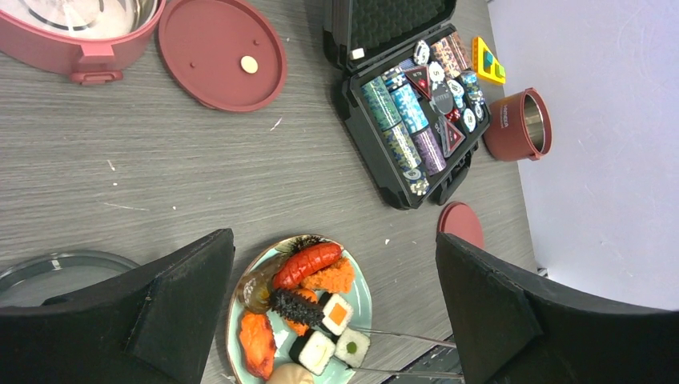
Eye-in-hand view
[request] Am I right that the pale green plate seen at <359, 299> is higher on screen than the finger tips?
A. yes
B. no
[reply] B
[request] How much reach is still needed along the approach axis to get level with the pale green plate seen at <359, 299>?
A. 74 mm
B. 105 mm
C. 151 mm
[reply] B
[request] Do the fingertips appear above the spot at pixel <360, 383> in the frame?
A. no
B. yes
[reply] B
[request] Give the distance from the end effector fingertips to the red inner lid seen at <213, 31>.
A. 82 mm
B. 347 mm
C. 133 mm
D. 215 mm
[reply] B
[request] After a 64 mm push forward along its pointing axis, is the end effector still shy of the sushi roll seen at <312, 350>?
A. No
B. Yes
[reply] A
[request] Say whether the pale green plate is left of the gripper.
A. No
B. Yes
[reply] A
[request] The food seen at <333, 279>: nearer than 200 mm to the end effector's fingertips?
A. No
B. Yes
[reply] A
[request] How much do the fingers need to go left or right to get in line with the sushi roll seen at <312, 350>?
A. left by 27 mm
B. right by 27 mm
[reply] A
